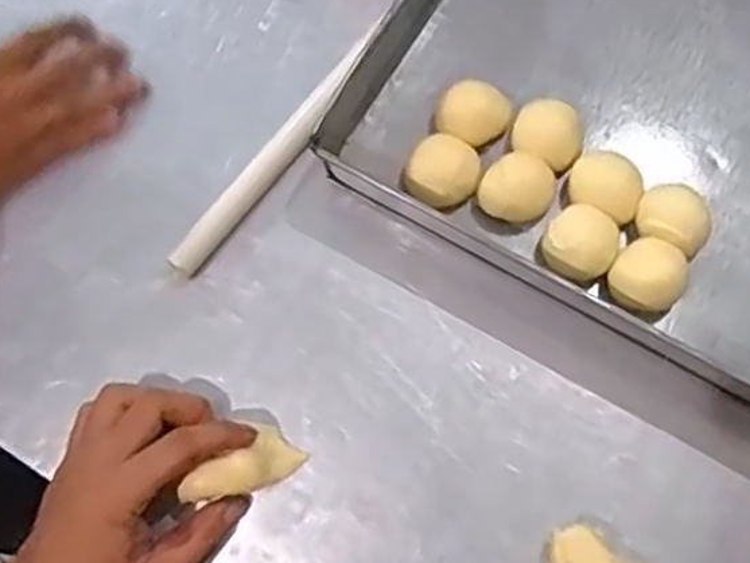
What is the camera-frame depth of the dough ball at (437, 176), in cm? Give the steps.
Opposite edges: (410, 155), (476, 188)
True size across the line of sight ≈ 5.0 cm
Size in pixels = √((476 - 410)² + (188 - 155)²) = 74 px
Focal length ≈ 840 px
Depth = focal length · true size / size in pixels = 840 · 5.0 / 74 = 56.8 cm
